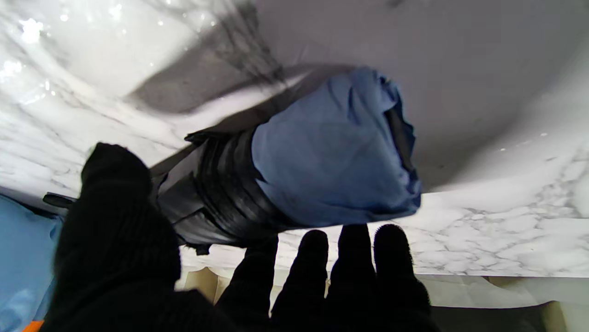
Prompt: For this image, determine the depth of pixel (452, 258). Give it in cm. Answer in JSON.
Response: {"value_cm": 29}

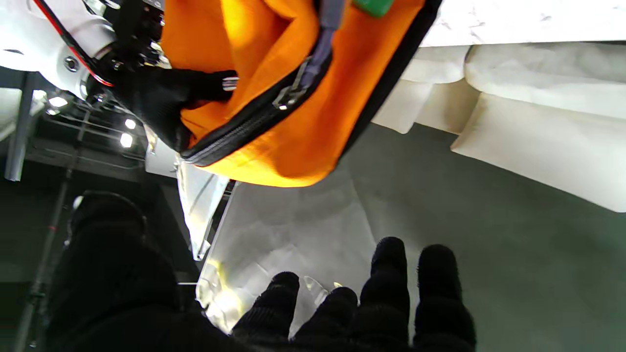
Prompt: For this image, determine the depth of pixel (22, 294). Give it in cm. Answer in JSON.
Response: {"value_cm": 232}

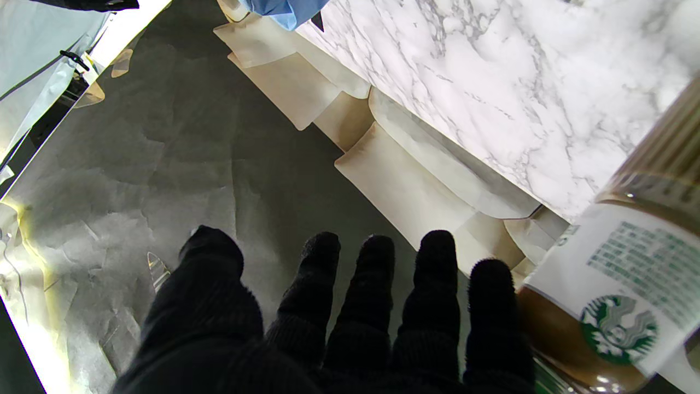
Prompt: For this image, determine the depth of pixel (514, 298). Give it in cm. Answer in JSON.
Response: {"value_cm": 11}

